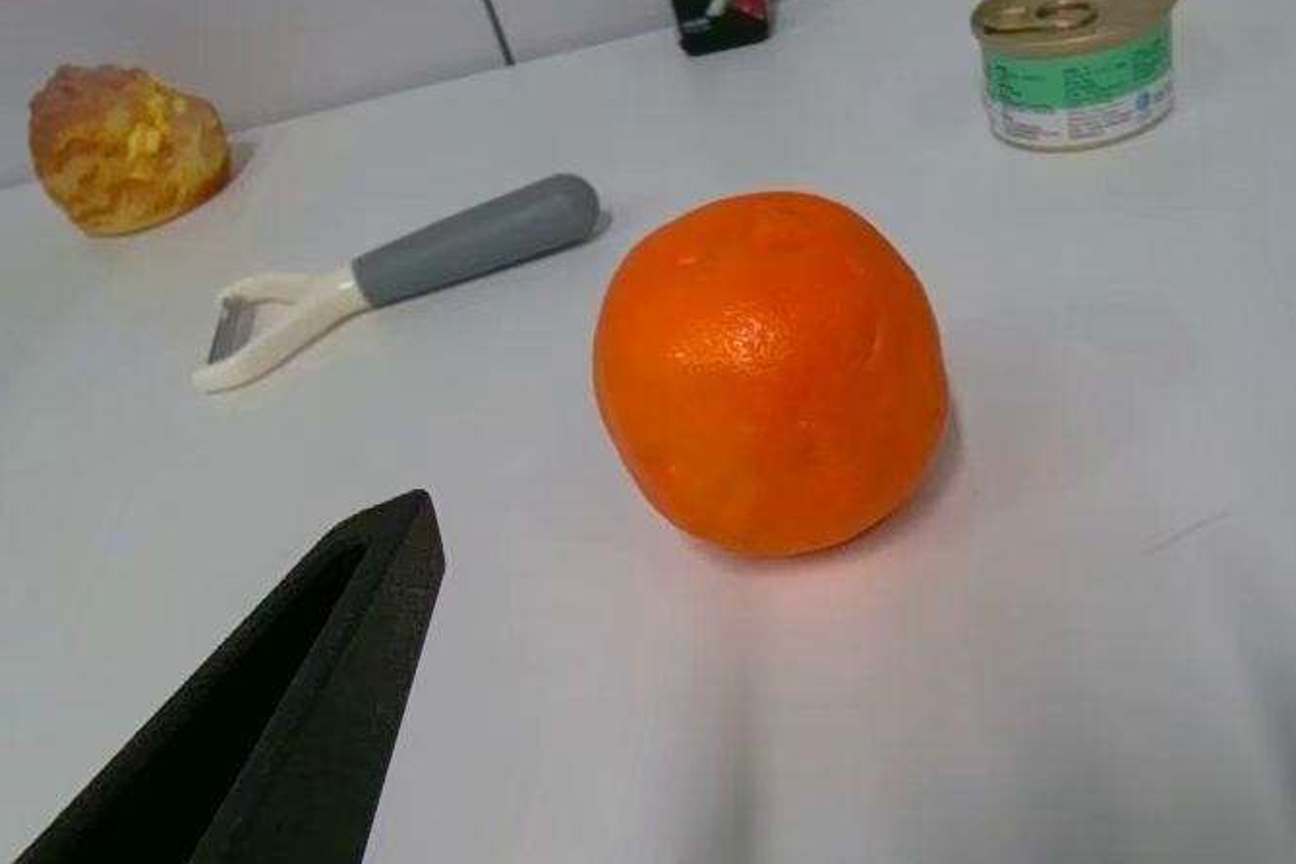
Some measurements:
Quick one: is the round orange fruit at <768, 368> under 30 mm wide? no
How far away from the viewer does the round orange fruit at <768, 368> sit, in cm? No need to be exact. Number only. 23
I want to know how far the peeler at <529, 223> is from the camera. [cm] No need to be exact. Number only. 40
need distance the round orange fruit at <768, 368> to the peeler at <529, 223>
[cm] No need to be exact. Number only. 20
